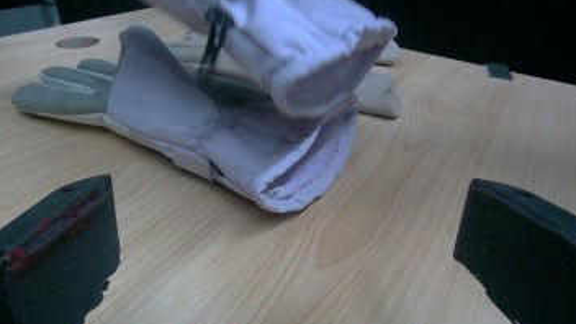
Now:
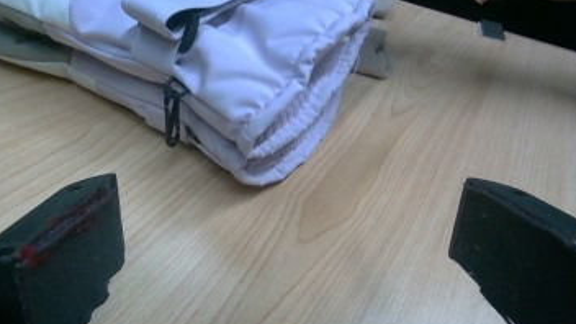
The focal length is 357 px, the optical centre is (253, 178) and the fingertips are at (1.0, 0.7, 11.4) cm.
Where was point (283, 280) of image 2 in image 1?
[305, 302]
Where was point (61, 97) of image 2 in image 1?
[98, 144]
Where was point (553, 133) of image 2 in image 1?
[569, 162]
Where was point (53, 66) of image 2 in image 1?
[91, 117]
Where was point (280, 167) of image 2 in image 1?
[299, 198]
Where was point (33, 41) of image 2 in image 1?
[77, 97]
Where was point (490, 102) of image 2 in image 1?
[501, 135]
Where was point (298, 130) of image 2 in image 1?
[316, 163]
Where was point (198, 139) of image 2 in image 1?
[221, 172]
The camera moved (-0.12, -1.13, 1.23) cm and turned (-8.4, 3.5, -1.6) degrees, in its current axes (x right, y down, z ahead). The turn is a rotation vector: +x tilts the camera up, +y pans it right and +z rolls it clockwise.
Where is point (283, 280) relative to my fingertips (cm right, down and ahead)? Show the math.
Match in image 1: (305, 302)
Lens distortion: small
With the camera's turn undone = (305, 302) rotated by (8.4, -3.5, 1.6) degrees = (279, 246)
Disparity in y = 246 - 280 = -34 px
Pixels from centre = 246 - 178 = 68 px
Depth = (focal length · move down - pixels from centre · move ahead) / disparity = (357 · (-1.13) - 68 · 1.23) / (-34) = (-403.41 - 83.64) / (-34) = -487.05 / (-34) = 14.3 cm
Right of the camera = (x - centre x) · depth / focal length = (283 - 253) · 14.3 / 357 = 1.2 cm
Down from the camera = (y - centre y) · depth / focal length = (280 - 178) · 14.3 / 357 = 4.1 cm
From the fingertips = (right, down, depth) - fingertips = (1.2, 4.1, 14.3) - (1.0, 0.7, 11.4) = (0.2, 3.4, 2.9) cm
Would the fingertips close on that exact spot? no
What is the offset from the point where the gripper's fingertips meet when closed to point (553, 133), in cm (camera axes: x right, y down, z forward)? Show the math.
Match in image 1: (569, 162)
Lens distortion: small, but the point shifts too little to triangulate reliably
Estimated depth ≈ 24.0 cm
Right of the camera ≈ 20.4 cm
Down from the camera ≈ -3.1 cm
From the fingertips = (right, down, depth) - fingertips = (20.4, -3.1, 24.0) - (1.0, 0.7, 11.4) = (19.4, -3.8, 12.6) cm
Would the fingertips close on that exact spot? no
